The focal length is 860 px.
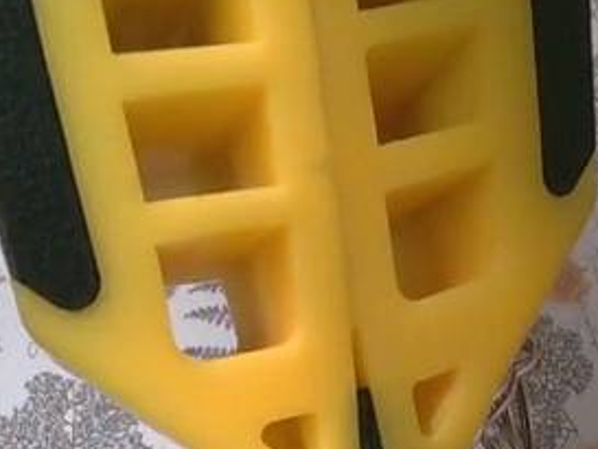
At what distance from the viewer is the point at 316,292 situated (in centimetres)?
6.9

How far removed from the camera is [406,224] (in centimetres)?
8.6

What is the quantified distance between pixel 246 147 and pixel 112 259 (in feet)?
0.05

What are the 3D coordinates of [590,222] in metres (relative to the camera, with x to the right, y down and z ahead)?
(0.150, -0.001, 0.430)

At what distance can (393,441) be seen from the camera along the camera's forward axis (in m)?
0.07

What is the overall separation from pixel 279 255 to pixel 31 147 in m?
0.02

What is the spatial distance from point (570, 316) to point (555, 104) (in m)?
0.34

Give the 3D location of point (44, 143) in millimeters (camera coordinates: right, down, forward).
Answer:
(-18, -6, 63)

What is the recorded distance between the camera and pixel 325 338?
70 mm

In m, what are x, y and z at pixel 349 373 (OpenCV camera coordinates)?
(0.004, 0.013, 0.071)

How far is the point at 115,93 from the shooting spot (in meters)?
0.06

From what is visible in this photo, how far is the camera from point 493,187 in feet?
0.25

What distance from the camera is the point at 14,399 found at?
0.34 metres

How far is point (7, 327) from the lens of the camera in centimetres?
35.8

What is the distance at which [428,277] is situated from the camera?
0.09 metres
